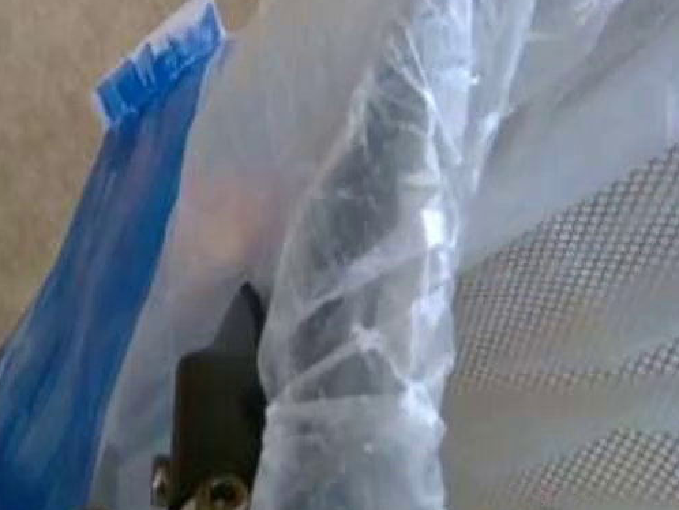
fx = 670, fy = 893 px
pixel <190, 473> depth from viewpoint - 111 mm
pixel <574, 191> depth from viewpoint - 198 mm
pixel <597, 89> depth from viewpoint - 174 mm
